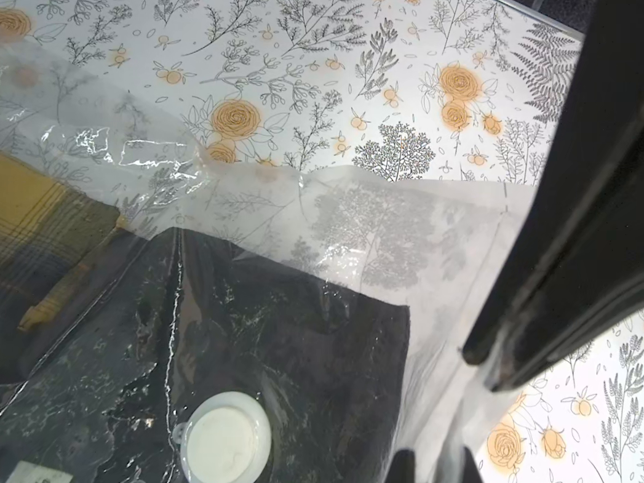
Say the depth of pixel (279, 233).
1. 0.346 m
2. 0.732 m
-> 1. 0.346 m
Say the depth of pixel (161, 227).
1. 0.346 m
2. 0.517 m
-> 1. 0.346 m
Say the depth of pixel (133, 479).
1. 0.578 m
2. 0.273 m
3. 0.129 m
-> 2. 0.273 m
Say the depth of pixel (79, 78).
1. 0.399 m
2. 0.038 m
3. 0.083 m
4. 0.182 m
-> 1. 0.399 m
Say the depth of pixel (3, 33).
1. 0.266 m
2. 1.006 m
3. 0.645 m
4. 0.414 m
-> 4. 0.414 m
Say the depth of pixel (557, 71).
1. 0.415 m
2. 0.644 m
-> 1. 0.415 m
